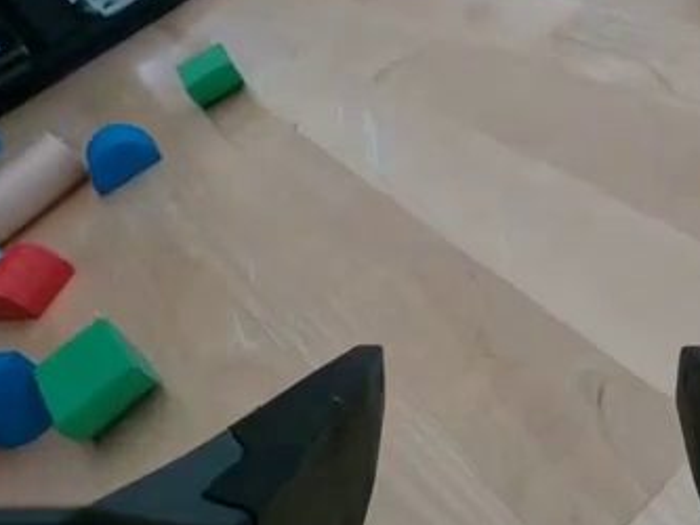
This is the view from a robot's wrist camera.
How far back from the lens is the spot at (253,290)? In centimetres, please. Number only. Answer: 27.2
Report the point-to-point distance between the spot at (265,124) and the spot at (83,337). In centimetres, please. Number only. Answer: 15.4
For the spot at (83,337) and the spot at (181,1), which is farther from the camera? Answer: spot at (181,1)
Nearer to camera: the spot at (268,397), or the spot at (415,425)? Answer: spot at (415,425)
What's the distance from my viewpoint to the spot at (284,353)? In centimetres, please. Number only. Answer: 23.8
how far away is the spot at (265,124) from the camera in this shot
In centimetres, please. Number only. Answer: 36.7
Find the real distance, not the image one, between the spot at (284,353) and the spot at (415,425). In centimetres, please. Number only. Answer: 6.3
